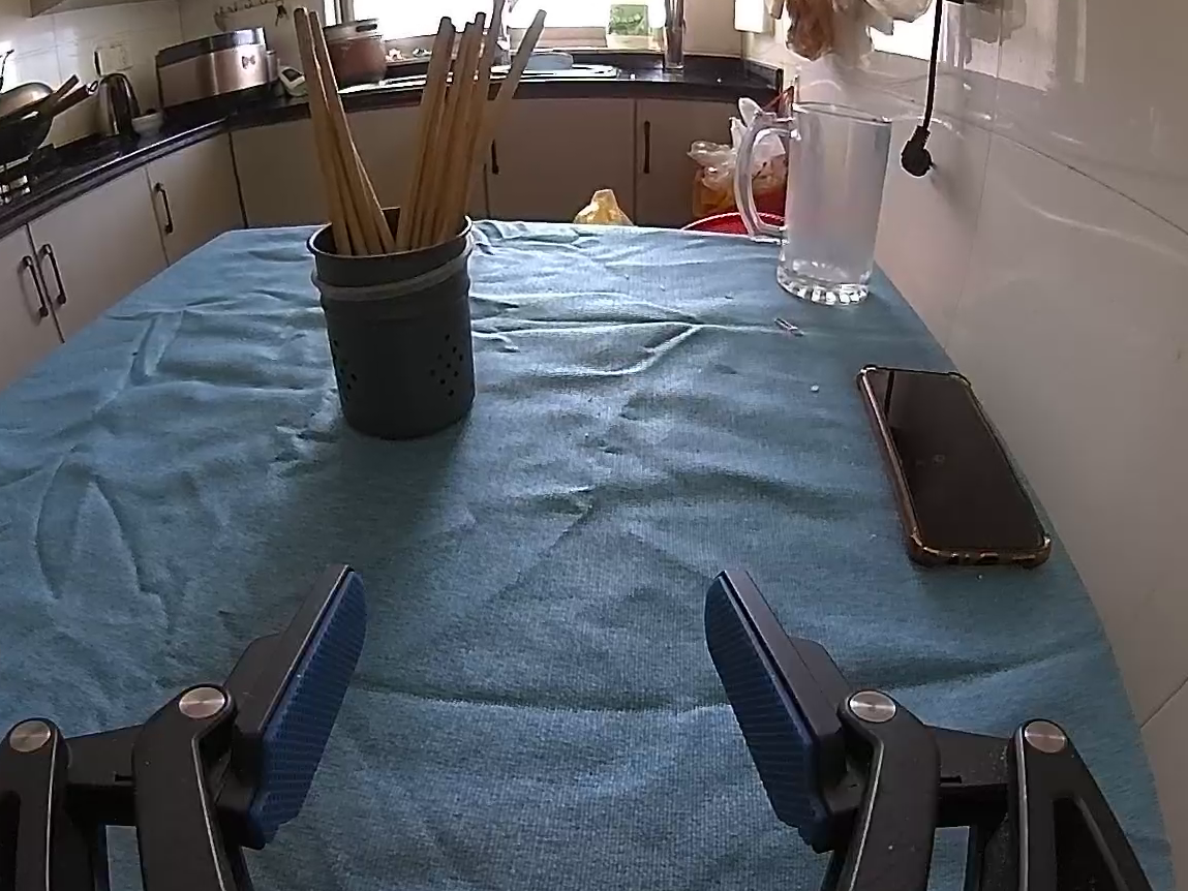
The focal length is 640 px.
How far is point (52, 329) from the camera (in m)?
0.983
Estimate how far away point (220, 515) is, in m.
0.276
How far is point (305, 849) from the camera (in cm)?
15.0
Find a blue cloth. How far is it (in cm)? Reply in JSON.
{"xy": [536, 836], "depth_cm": 15.7}
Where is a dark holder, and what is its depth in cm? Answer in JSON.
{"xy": [398, 314], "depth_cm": 28.4}
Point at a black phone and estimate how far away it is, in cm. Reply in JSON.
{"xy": [961, 496], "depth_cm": 25.6}
